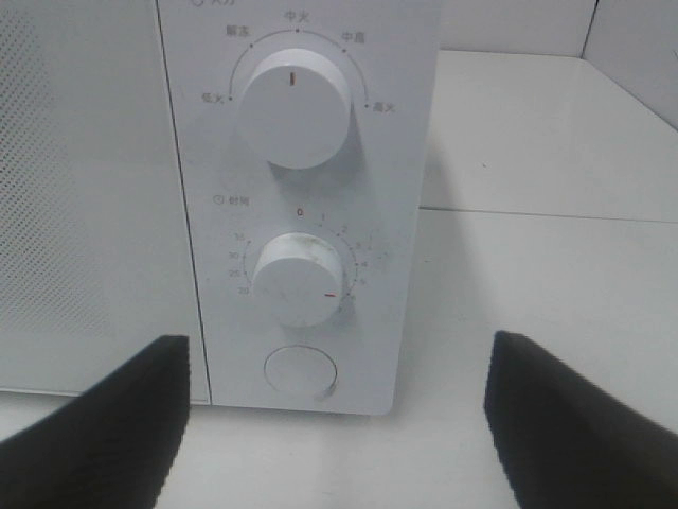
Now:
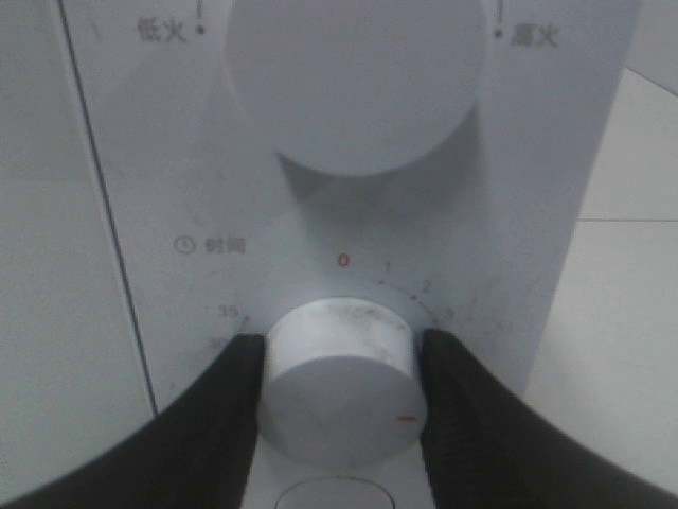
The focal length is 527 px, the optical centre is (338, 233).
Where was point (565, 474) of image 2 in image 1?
on the gripper
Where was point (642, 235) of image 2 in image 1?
[576, 234]
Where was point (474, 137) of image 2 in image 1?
[358, 165]
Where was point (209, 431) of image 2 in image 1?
on the gripper
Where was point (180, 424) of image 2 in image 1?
on the gripper
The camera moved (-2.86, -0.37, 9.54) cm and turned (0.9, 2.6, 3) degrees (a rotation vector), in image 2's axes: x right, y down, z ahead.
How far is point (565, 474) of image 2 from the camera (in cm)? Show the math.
Match in image 1: it moves with the camera, so can't triangulate
Depth by eye ≈ 6.6 cm
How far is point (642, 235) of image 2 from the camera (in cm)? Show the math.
Match in image 1: (576, 234)
Lens distortion: small
With the camera's turn undone = (576, 234) rotated by (-0.9, -2.6, -3) degrees = (548, 231)
Disparity in x = 548 − 642 = -94 px
Pixels from centre = 548 − 338 = 210 px
Depth = (focal length × move right − pixels from centre × move ahead) ÷ disparity = (527 × (-2.86) − 210 × 9.54) ÷ (-94) = (-1507.22 − 2003.4) ÷ (-94) = -3510.62 ÷ (-94) = 37.3 cm
